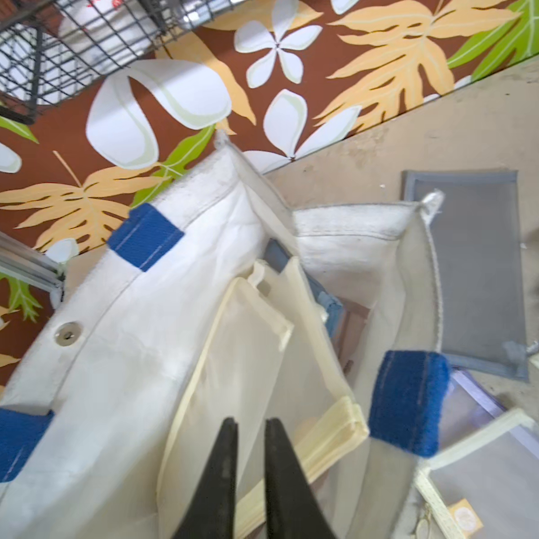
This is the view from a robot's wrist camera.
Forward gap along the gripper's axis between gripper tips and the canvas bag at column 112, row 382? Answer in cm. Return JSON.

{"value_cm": 10.6}

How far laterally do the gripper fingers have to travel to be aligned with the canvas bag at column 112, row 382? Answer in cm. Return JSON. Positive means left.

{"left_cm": 10.5}

